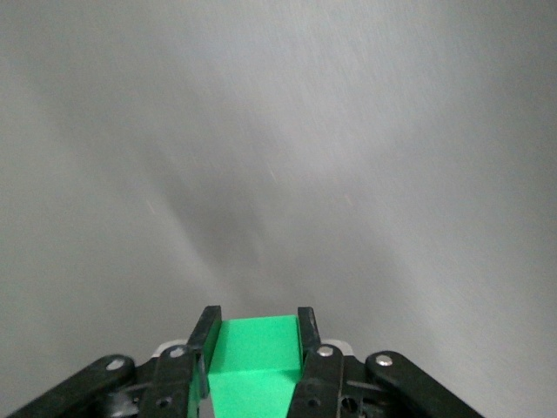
- pixel of the green cube: column 253, row 360
- the spot at pixel column 377, row 371 depth (m): 0.10
